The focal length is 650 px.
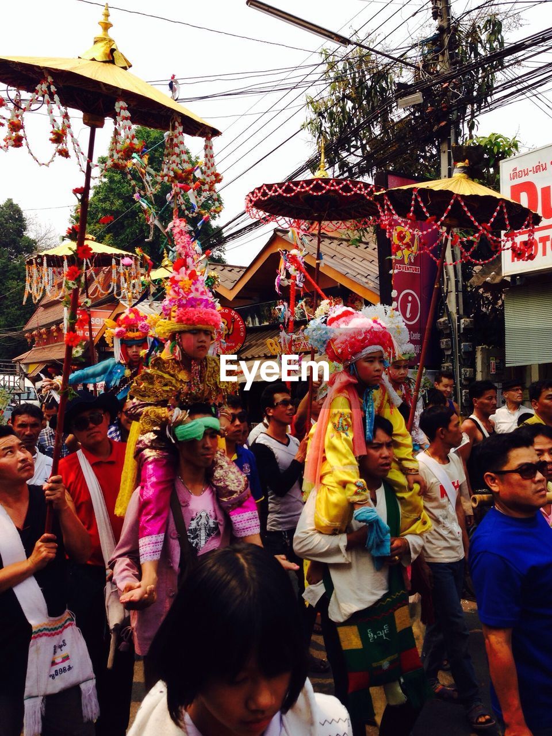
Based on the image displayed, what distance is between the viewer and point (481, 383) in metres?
6.25

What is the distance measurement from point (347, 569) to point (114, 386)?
2596 millimetres

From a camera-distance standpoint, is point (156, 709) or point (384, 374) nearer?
point (156, 709)

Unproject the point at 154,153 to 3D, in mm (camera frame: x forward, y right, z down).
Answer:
(22516, -4202, -7436)

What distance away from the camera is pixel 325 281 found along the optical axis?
1370 cm

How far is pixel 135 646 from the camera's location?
2908 millimetres

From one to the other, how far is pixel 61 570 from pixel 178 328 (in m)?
1.29

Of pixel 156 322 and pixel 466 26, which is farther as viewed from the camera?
pixel 466 26

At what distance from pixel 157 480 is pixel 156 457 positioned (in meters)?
0.11

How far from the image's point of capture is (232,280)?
17.3 metres

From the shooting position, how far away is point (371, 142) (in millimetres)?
13234

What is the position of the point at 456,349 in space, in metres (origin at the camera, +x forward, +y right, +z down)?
(10.92, 3.05, -0.31)

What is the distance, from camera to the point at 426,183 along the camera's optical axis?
17.0 ft

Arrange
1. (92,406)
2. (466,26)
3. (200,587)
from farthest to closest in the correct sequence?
(466,26) → (92,406) → (200,587)

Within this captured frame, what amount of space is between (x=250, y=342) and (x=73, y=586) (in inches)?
530

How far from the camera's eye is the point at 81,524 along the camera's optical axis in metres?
3.15

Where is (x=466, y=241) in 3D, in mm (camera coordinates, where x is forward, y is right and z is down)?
(11180, 3286, -2176)

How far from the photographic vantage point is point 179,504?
2.97 meters

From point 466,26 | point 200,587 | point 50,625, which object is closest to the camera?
point 200,587

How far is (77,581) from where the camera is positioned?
3.17m

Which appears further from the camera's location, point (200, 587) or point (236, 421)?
point (236, 421)

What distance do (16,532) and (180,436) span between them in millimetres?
878

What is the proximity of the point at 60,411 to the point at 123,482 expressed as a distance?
0.59 m
